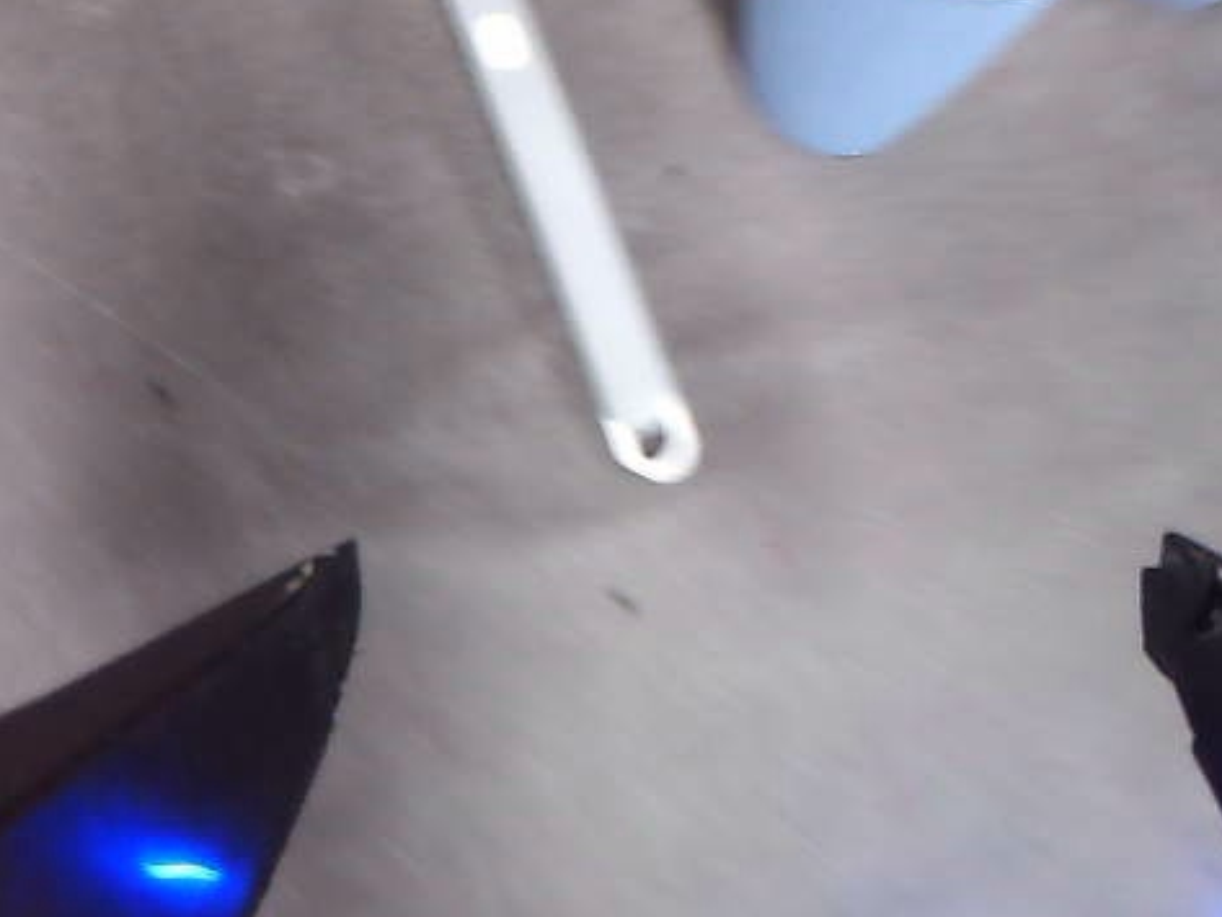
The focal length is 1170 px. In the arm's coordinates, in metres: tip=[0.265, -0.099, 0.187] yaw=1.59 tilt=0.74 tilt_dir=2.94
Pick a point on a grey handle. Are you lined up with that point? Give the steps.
Grey handle: at (649, 430)
Spot straight below the gripper: (623, 694)
Offset right in the image ~ 0.004 m
Offset up in the image ~ 0.066 m
Image right, in the arm's axes = (cos(yaw), sin(yaw)) = (cos(1.59), sin(1.59)) = (-0.019, 1.000)
Image up, in the arm's axes = (-sin(yaw), cos(yaw)) = (-1.000, -0.019)
Move = offset right * image right + offset up * image up = 0.004 * (-0.019, 1.000) + 0.066 * (-1.000, -0.019) = (-0.066, 0.003) m
Goal = tip + move = (0.265, -0.099) + (-0.066, 0.003) = (0.199, -0.096) m
Length of the move = sqrt((-0.066)**2 + 0.003**2) = 0.066 m
Lined up (within 0.02 m)? 0.066 >= 0.02, so no
